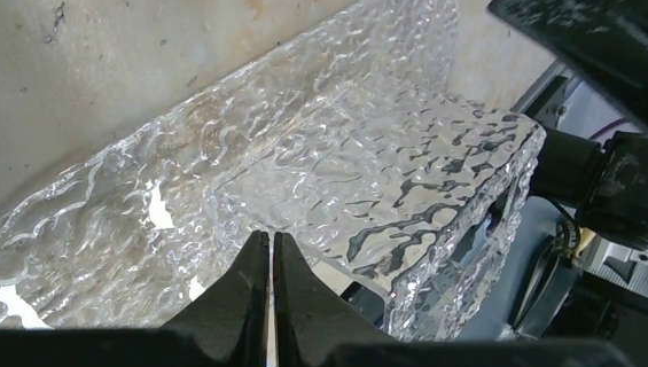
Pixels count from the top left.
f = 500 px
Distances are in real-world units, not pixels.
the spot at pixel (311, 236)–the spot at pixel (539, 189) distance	0.370 m.
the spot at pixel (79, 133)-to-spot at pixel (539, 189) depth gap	0.330 m.
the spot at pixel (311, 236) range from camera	0.155 m.
